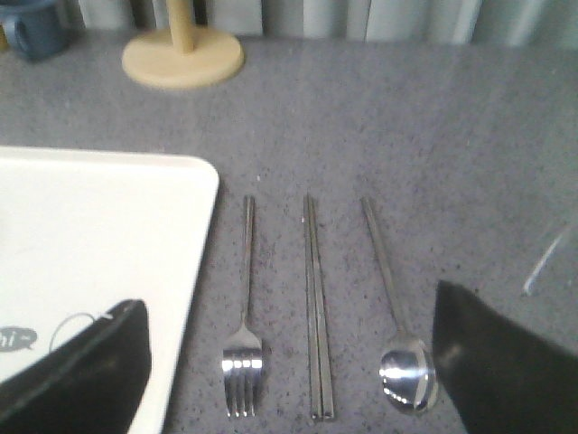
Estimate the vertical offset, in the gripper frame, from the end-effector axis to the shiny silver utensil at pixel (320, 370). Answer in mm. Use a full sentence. The TCP, moving up or down in the end effector's frame to center on the shiny silver utensil at pixel (320, 370), needs to go 127 mm down.
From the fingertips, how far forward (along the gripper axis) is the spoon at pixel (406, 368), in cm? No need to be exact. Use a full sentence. Depth-wise, along the approach, the spoon at pixel (406, 368) lies in front of the fingers by 14 cm.
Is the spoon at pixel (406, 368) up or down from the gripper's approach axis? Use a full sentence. To aim directly at the spoon at pixel (406, 368), the end effector must shift, in its own frame, down.
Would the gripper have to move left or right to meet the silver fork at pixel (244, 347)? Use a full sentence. Relative to my fingers, the silver fork at pixel (244, 347) is on my left.
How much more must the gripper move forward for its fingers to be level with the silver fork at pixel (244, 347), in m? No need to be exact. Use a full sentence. The silver fork at pixel (244, 347) lies ahead of the gripper tips, along the gripper axis, by 0.14 m.
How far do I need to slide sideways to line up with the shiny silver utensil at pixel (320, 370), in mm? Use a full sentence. The side offset from the fingertips to the shiny silver utensil at pixel (320, 370) works out to 18 mm right.
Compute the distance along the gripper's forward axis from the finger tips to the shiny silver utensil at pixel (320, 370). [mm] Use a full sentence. Depth-wise, along the approach, the shiny silver utensil at pixel (320, 370) lies in front of the fingers by 133 mm.
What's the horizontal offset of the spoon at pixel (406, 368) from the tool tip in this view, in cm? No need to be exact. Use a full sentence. For the fingers to line up with the spoon at pixel (406, 368), the hand should shift 7 cm right.
